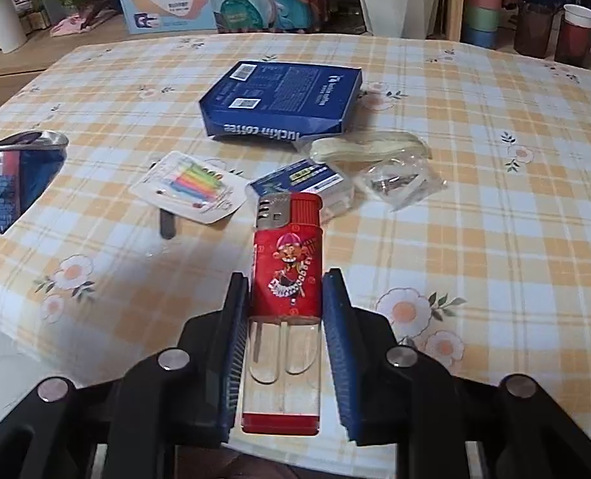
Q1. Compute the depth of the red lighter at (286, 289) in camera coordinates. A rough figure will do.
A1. 13 cm.

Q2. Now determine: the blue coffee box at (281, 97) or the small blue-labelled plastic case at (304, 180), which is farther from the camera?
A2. The blue coffee box.

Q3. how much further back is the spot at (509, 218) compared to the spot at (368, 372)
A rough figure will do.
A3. 23 cm.

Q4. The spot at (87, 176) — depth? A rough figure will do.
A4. 39 cm.

